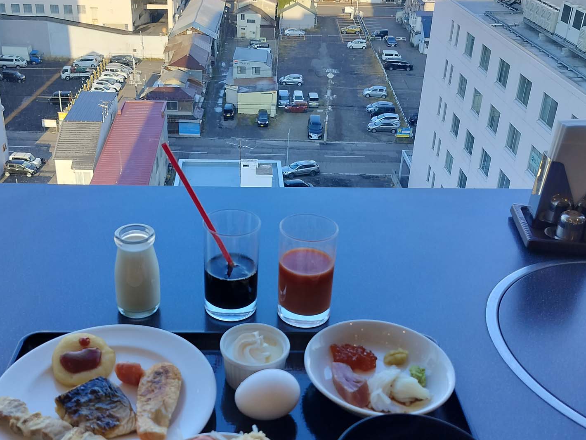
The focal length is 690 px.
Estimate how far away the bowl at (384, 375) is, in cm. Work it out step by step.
Endpoints: (304, 366), (453, 367)
Actual span: about 13.7 cm
Span in the image = sqrt((453 - 304)^2 + (367 - 366)^2) = 149 px
Distance from the camera = focal length * actual span / span in the image = 690 * 13.7 / 149 = 63.4 cm
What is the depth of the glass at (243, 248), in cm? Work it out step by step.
Endpoints: (234, 209), (228, 321)
Actual span: about 12.3 cm
Span in the image = sqrt((234 - 228)^2 + (321 - 209)^2) = 112 px
Distance from the camera = focal length * actual span / span in the image = 690 * 12.3 / 112 = 75.8 cm
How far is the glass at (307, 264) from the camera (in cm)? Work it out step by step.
Endpoints: (308, 213), (305, 328)
Actual span: about 12.2 cm
Span in the image = sqrt((308 - 305)^2 + (328 - 213)^2) = 115 px
Distance from the camera = focal length * actual span / span in the image = 690 * 12.2 / 115 = 73.2 cm
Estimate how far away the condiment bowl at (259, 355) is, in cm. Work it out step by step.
Endpoints: (219, 346), (290, 346)
Actual span: about 6.6 cm
Span in the image = 290 - 219 = 71 px
Distance from the camera = focal length * actual span / span in the image = 690 * 6.6 / 71 = 64.1 cm
